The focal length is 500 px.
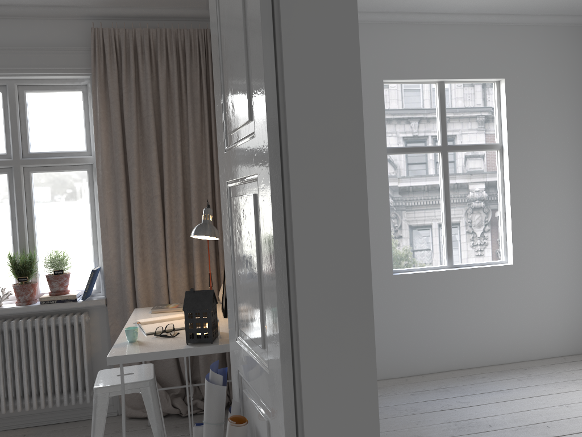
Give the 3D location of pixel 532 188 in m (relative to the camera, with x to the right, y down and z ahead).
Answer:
(1.97, -0.23, 4.12)

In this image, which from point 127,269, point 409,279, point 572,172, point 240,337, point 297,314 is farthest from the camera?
point 572,172

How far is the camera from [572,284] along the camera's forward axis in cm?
421

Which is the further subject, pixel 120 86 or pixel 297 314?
pixel 120 86

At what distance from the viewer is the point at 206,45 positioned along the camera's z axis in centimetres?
352

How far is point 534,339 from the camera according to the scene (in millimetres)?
4143

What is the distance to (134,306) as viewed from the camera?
341cm

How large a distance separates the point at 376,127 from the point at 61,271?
8.14 ft

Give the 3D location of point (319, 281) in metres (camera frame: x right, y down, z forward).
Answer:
(0.08, 0.18, 1.43)

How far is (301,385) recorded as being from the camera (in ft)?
4.68

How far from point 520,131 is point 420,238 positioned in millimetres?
3564

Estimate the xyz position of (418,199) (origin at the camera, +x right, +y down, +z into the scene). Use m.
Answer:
(1.90, -0.26, 7.49)

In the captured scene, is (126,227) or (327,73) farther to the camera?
(126,227)

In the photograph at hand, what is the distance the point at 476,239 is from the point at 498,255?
46cm

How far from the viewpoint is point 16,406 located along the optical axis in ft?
10.9

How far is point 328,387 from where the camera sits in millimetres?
1439

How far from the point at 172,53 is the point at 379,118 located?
1590 millimetres

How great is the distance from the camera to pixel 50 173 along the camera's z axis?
11.6 ft

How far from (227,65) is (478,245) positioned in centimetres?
673

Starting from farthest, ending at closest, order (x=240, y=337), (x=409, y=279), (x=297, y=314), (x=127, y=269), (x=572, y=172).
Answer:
1. (x=572, y=172)
2. (x=409, y=279)
3. (x=127, y=269)
4. (x=240, y=337)
5. (x=297, y=314)

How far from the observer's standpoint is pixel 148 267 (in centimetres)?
343

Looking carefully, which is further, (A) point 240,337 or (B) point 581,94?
(B) point 581,94

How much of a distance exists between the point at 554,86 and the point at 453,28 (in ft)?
3.25
